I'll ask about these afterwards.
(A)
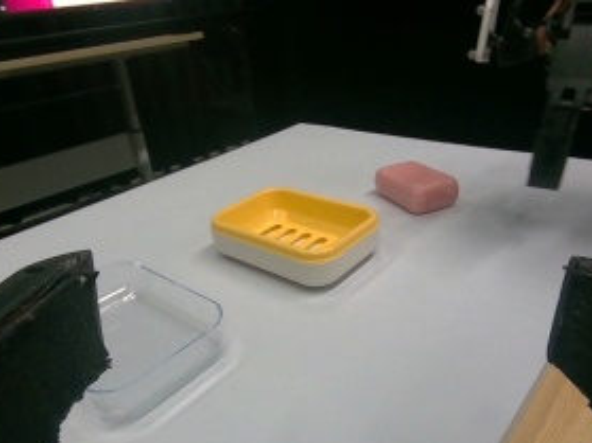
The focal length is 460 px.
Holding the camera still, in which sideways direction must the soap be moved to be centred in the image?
left
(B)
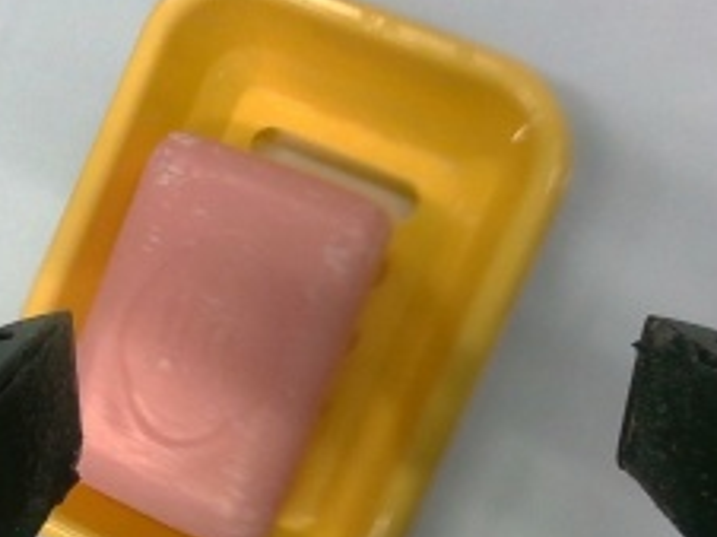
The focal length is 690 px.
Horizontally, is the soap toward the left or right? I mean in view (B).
left
